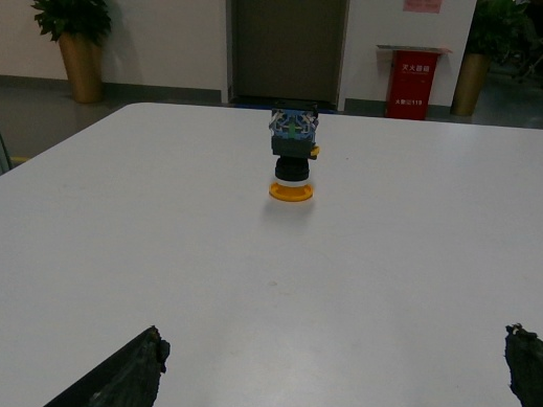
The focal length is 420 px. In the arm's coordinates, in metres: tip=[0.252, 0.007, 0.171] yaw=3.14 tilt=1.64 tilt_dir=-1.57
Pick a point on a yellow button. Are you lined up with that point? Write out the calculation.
Yellow button: at (293, 156)
Going straight down, the gripper lands: below the picture
Gap right in the picture ≈ -0.008 m
Gap up in the picture ≈ 0.267 m
Picture right, in the arm's axes = (cos(yaw), sin(yaw)) = (cos(3.14), sin(3.14)) = (-1.000, 0.002)
Picture up, in the arm's axes = (-sin(yaw), cos(yaw)) = (-0.002, -1.000)
Move = gap right * picture right + gap up * picture up = -0.008 * (-1.000, 0.002) + 0.267 * (-0.002, -1.000) = (0.007, -0.267) m
Goal = tip + move = (0.252, 0.007) + (0.007, -0.267) = (0.259, -0.260) m
Length of the move = sqrt(0.007^2 + (-0.267)^2) = 0.267 m
Lined up (within 0.02 m)? 0.267 >= 0.02, so no
